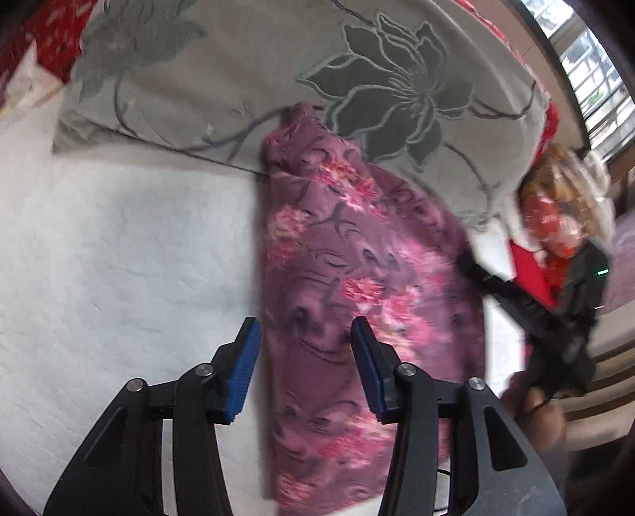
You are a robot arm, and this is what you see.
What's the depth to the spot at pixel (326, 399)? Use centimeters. I'd say 11.8 cm.
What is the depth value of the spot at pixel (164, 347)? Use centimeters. About 14.1 cm from the camera.
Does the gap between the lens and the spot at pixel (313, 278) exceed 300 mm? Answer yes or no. no
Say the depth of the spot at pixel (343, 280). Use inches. Around 5.8 in.
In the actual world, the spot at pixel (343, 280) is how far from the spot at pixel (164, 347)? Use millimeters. My estimate is 131 mm.
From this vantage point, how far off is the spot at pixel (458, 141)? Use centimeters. It's 19.5 cm away.
